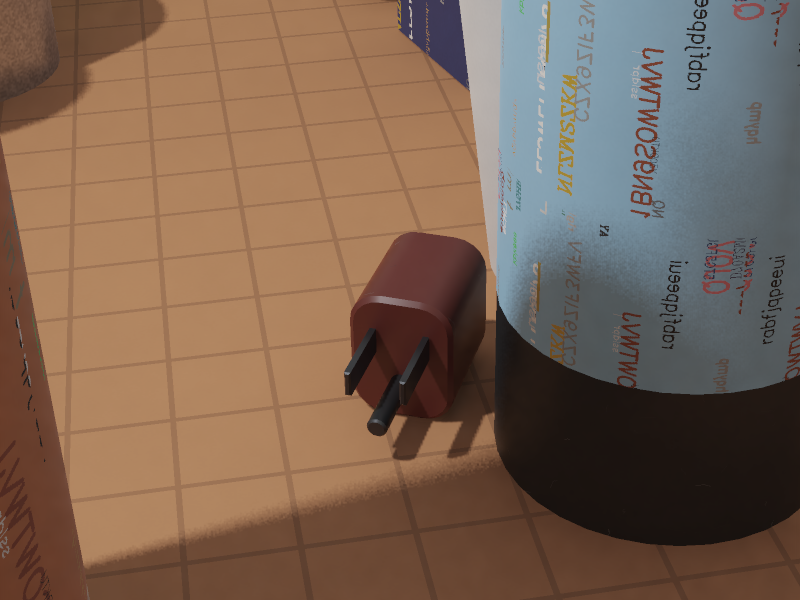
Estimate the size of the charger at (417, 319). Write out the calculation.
Physical span ≈ 4.4 cm
Edges: (407, 415), (427, 233)
Span in the image = sqrt((427 - 407)^2 + (415 - 233)^2) = 183 px
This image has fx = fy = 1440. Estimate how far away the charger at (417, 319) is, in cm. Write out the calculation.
Distance = focal length * physical span / span in the image = 1440 * 4.4 / 183 = 34.6 cm
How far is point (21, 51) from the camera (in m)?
0.490
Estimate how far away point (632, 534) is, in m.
0.304
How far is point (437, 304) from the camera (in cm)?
32.4
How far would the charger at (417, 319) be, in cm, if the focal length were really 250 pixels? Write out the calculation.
Distance = focal length * physical span / span in the image = 250 * 4.4 / 183 = 6.0 cm
